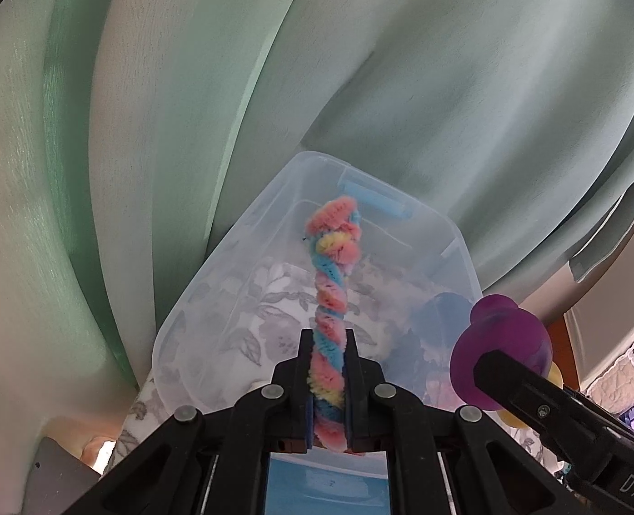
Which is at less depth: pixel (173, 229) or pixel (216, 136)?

pixel (216, 136)

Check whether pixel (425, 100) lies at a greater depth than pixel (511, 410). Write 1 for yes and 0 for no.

1

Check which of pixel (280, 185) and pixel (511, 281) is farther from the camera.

pixel (511, 281)

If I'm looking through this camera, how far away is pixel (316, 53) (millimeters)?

246

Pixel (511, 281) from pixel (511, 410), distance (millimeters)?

445

